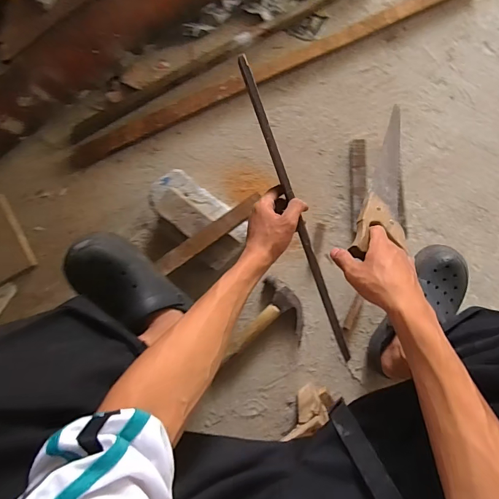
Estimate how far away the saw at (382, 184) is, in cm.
61.0
